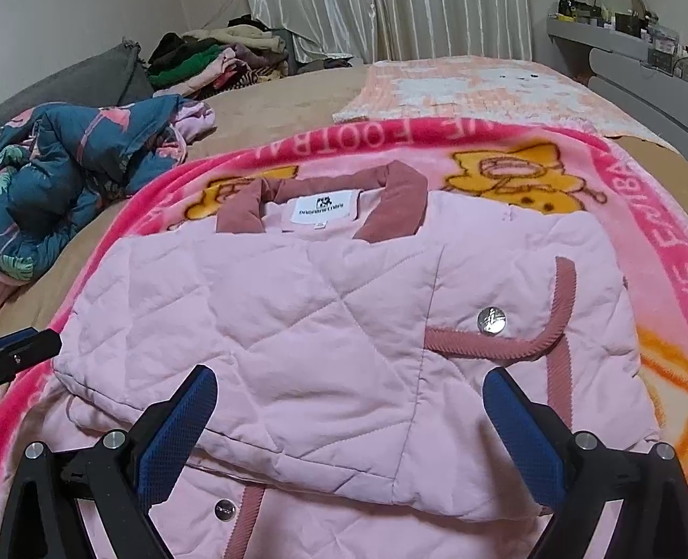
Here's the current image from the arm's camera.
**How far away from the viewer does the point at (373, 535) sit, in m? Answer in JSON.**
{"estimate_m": 0.131}

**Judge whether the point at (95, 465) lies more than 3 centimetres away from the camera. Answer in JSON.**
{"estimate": true}

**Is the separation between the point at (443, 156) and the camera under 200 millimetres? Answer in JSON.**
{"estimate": false}

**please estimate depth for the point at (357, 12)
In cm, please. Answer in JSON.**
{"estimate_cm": 182.6}

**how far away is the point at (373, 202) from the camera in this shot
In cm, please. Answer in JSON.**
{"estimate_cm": 34.9}

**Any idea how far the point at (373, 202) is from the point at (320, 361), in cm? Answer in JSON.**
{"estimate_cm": 22.6}

